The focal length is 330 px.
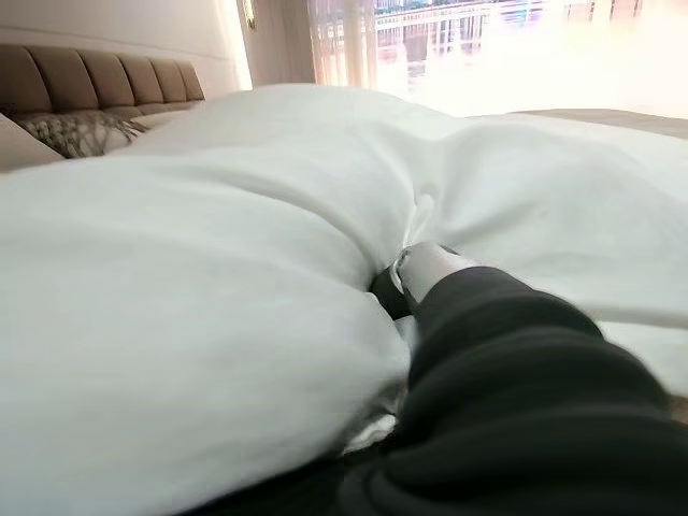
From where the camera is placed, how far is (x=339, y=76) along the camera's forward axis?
2.970 m

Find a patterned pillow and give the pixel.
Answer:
[75,129]

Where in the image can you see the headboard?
[106,76]

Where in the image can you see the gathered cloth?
[215,280]

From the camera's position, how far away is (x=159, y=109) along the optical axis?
1.572 m

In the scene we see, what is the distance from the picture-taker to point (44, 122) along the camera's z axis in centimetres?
91.8
